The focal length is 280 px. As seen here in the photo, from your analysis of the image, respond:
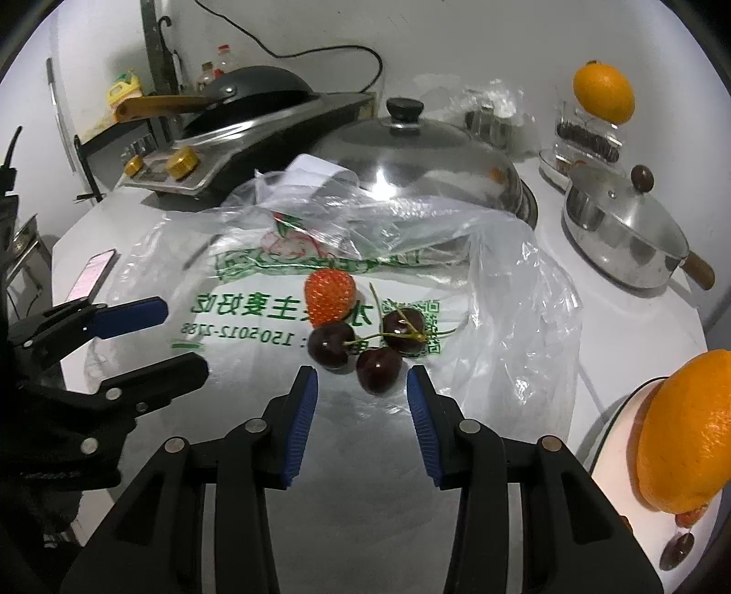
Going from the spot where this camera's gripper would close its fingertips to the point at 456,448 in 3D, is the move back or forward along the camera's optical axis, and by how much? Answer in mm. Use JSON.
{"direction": "back", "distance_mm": 60}

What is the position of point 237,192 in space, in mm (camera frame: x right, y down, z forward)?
(-97, -84, 195)

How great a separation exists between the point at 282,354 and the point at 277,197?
11.9 centimetres

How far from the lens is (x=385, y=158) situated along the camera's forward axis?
233mm

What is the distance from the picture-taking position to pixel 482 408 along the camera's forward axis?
4.88 inches

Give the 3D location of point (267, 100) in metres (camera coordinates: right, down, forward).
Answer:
(-0.163, -0.347, 0.380)

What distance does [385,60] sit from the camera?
418 millimetres

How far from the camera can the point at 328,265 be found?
215 mm

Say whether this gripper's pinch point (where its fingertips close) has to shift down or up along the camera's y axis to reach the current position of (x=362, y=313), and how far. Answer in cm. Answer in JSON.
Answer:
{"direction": "up", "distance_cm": 2.7}

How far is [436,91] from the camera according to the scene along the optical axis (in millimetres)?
424

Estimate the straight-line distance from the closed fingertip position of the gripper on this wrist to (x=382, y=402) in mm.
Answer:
31

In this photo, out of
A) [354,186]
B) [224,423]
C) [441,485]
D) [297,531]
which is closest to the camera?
[441,485]

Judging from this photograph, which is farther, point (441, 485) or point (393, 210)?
point (393, 210)

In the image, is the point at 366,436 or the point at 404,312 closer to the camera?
the point at 366,436

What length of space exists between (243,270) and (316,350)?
11.4 centimetres

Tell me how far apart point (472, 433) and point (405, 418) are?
7.6cm

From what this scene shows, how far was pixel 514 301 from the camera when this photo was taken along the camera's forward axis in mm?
123

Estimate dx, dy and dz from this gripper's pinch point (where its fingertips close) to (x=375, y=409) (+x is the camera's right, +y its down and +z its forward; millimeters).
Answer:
(7, 24, 18)

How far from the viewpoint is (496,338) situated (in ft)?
0.437

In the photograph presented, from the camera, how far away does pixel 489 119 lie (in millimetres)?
313

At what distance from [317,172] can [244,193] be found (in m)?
0.060

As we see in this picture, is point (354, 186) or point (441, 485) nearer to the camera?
point (441, 485)

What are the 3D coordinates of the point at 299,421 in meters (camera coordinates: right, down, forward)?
(-0.021, 0.041, 0.087)

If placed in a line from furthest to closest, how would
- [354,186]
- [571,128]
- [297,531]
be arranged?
1. [571,128]
2. [354,186]
3. [297,531]

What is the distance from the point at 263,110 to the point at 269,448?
501 millimetres

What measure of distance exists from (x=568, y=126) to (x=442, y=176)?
0.874 ft

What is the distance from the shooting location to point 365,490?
117 mm
